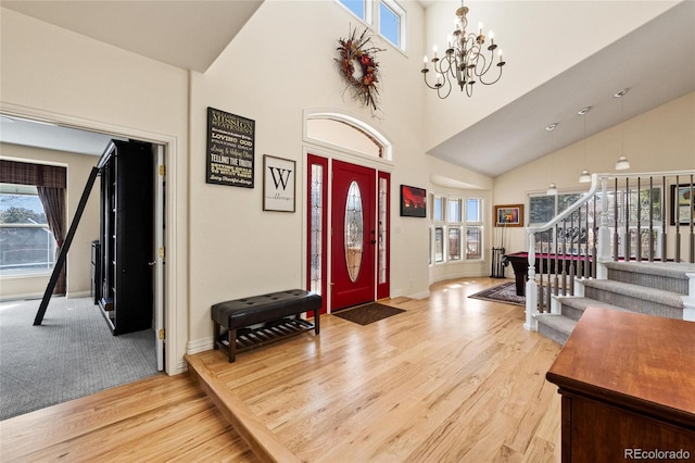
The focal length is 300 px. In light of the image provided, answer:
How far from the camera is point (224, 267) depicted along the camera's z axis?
289 centimetres

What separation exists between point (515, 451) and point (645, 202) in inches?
287

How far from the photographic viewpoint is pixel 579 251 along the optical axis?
3.40 metres

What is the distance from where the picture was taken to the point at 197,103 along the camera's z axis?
8.79 ft

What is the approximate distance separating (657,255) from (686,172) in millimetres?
3657

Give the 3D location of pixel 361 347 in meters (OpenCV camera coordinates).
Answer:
(0.13, 1.12, 2.91)

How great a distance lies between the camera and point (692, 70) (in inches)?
193

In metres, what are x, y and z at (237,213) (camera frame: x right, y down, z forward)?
(-1.10, -0.18, 2.98)

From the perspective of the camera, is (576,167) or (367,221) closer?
(367,221)

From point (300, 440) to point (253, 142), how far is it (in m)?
2.61

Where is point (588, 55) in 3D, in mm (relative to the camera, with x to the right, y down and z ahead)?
(3028, -2208, 3773)

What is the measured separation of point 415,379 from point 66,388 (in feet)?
8.78

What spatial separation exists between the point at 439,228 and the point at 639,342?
6.62 metres

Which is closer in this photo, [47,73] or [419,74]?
[47,73]

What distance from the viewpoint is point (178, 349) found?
260 cm

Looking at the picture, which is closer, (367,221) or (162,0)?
(162,0)

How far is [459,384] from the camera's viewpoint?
88.4 inches

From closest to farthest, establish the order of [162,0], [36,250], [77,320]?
1. [162,0]
2. [77,320]
3. [36,250]

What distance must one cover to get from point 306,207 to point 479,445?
2.79 m

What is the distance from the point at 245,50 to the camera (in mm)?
3049

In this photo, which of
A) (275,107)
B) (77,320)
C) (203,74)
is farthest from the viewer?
(77,320)

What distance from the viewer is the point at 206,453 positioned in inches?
65.9

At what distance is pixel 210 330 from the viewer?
280 centimetres
